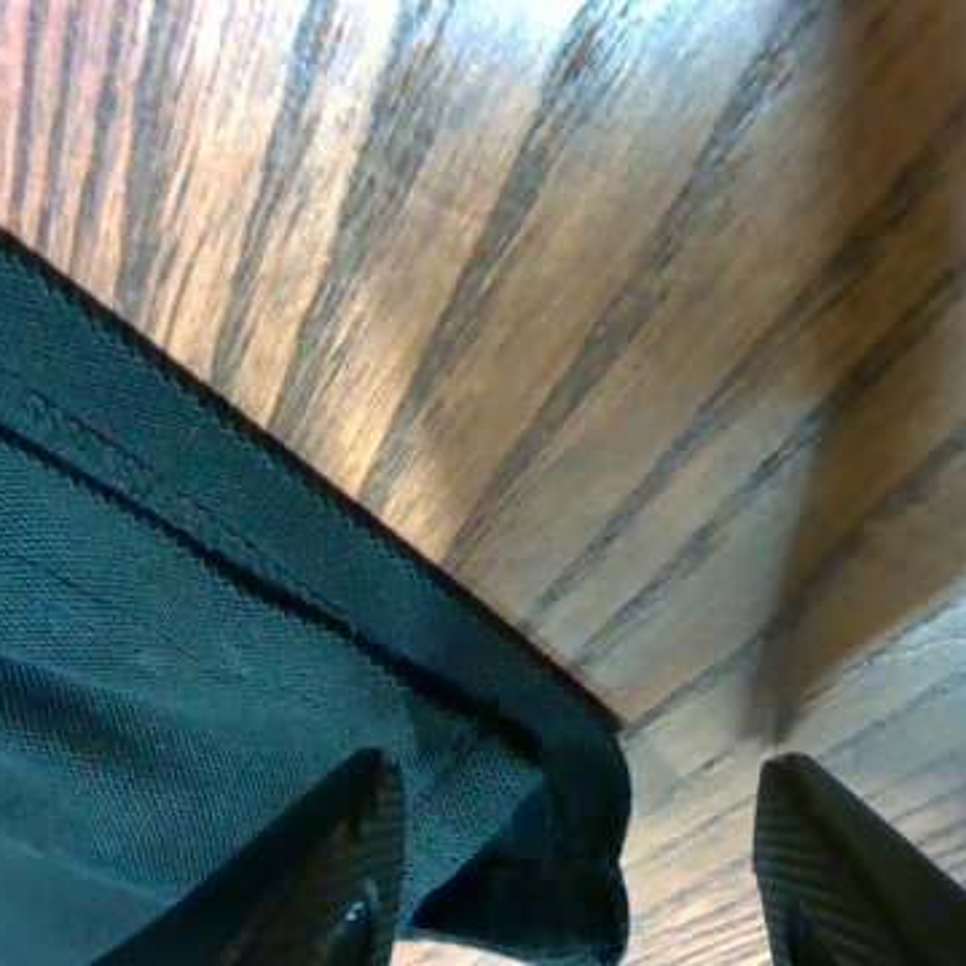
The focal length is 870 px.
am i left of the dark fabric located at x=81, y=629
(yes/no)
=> no
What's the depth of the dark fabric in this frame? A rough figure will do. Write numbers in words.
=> ten centimetres
